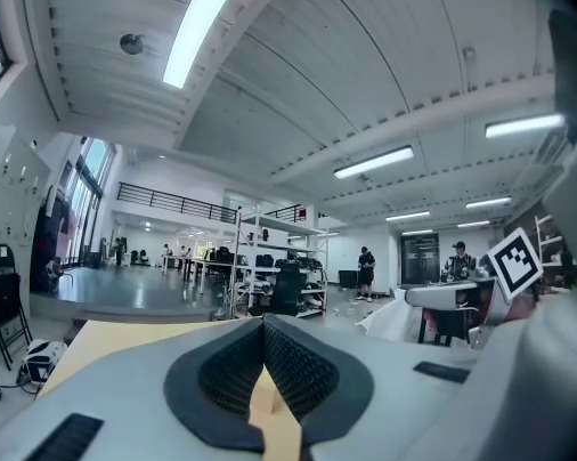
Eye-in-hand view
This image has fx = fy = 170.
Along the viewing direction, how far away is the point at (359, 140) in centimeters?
about 212 cm

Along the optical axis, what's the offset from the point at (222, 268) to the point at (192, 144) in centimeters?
about -203 cm

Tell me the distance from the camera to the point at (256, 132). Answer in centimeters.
about 214 cm

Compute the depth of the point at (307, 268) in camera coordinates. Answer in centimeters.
about 319 cm

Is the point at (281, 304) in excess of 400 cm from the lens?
no

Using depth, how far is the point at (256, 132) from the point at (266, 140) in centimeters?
about 21 cm

